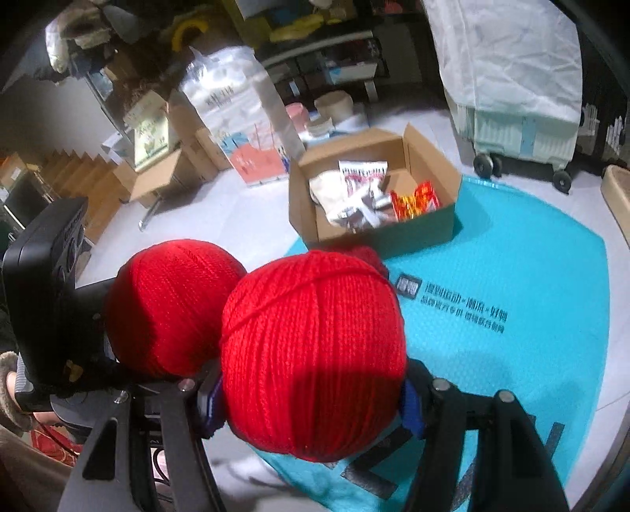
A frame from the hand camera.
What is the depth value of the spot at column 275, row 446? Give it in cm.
7.2 cm
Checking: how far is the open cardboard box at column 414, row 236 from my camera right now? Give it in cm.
34.0 cm
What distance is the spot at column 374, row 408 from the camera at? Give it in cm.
7.3 cm
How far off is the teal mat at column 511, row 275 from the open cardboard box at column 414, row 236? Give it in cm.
17.7 cm
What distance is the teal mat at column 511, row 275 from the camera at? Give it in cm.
28.2 cm
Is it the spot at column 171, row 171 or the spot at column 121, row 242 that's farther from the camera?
The spot at column 121, row 242
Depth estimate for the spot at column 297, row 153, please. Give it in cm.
62.1 cm
